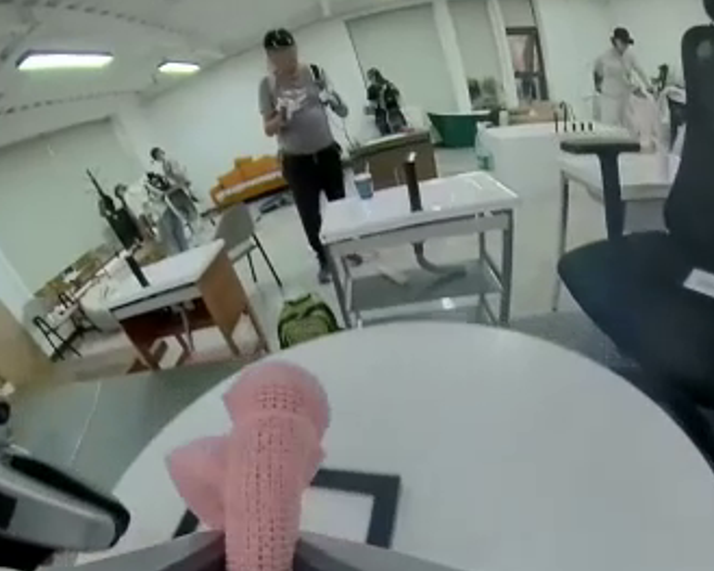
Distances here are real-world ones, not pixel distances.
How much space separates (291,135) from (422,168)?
1.529 m

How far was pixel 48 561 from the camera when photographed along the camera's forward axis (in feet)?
0.338

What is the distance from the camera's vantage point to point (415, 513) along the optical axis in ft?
0.607

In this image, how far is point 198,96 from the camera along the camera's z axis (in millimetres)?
5525

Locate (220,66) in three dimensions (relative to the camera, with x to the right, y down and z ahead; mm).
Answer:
(-2158, -4106, 5323)

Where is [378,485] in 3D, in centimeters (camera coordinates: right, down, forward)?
(2.0, 12.7, 19.2)

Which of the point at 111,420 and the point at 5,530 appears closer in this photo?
the point at 5,530

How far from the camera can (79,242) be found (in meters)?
3.569

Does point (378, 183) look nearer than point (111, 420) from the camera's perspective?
No

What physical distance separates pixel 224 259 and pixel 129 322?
0.640 metres

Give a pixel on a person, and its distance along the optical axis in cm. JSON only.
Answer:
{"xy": [313, 131], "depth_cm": 230.8}

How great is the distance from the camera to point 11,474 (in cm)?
9.0

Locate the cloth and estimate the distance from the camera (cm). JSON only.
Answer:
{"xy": [265, 496], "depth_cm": 7.2}

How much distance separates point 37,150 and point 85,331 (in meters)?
2.677

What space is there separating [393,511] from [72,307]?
13.510ft

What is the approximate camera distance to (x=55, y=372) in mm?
2187

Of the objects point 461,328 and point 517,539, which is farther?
point 461,328

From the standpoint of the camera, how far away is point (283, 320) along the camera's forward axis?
164.4 cm

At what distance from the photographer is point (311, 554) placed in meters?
0.066
